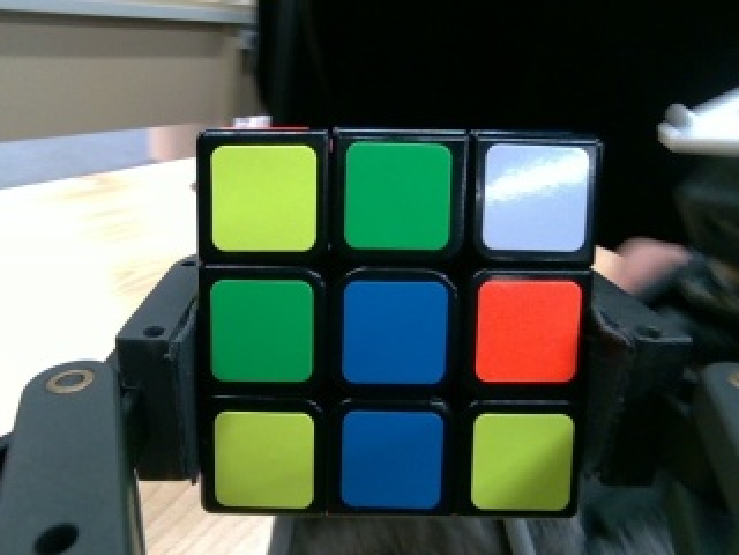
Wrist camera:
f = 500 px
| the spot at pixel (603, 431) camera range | 84 mm |
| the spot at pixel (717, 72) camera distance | 1060 mm |
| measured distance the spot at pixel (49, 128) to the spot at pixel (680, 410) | 1766 mm |
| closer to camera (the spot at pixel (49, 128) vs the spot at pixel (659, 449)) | the spot at pixel (659, 449) |
